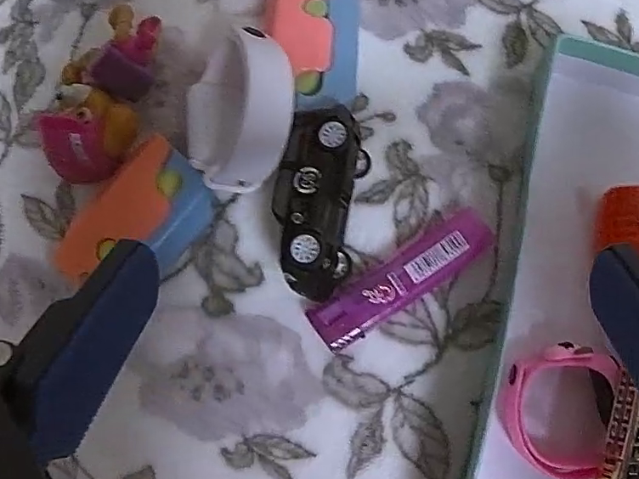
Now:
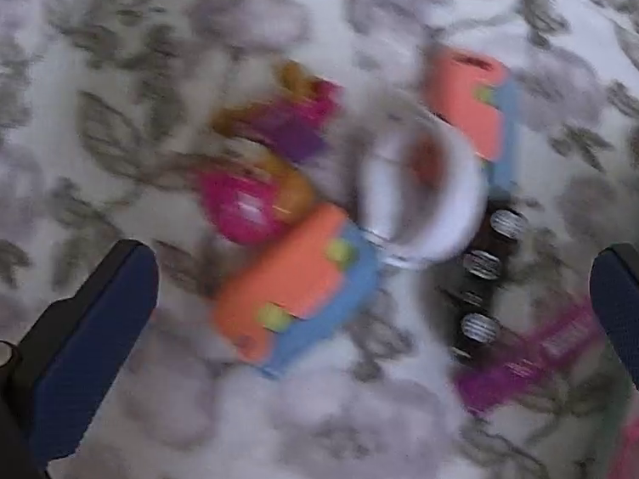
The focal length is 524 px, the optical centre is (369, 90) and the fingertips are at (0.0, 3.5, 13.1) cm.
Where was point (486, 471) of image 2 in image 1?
[361, 413]
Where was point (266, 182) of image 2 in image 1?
[91, 120]
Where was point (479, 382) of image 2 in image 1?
[332, 312]
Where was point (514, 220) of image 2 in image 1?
[342, 130]
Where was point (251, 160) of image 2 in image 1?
[78, 101]
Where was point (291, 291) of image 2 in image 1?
[125, 226]
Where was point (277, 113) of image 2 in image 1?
[100, 54]
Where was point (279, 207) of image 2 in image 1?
[109, 144]
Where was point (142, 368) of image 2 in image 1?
[19, 320]
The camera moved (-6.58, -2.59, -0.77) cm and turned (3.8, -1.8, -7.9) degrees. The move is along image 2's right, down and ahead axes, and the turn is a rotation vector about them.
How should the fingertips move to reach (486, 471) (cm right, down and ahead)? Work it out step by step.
Match in image 1: (361, 413)
Lens distortion: too large to triangulate
Estimated depth ≈ 17.5 cm
Right of the camera ≈ 5.0 cm
Down from the camera ≈ 16.2 cm
From the fingertips = (right, down, depth) - fingertips = (5.0, 16.2, 17.5) - (0.0, 3.5, 13.1) = (5.0, 12.7, 4.4) cm
Between the fingers? no
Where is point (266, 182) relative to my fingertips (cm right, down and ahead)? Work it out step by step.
Match in image 1: (91, 120)
Lens distortion: too large to triangulate
Estimated depth ≈ 19.6 cm
Right of the camera = (x - centre x) × depth / focal length = (266 - 369) × 19.6 / 524 = -3.9 cm
Down from the camera = (y - centre y) × depth / focal length = (182 - 90) × 19.6 / 524 = 3.4 cm
From the fingertips = (right, down, depth) - fingertips = (-3.9, 3.4, 19.6) - (0.0, 3.5, 13.1) = (-3.9, -0.1, 6.5) cm
Between the fingers? no
